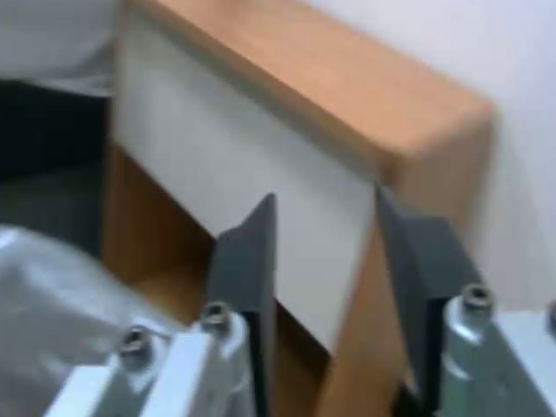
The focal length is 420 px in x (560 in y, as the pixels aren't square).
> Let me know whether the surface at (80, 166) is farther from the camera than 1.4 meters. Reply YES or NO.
NO.
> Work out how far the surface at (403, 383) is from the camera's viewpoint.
Approx. 0.771 meters.
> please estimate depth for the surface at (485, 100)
Approx. 0.566 meters.
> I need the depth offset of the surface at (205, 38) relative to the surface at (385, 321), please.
Approx. -0.074 meters.
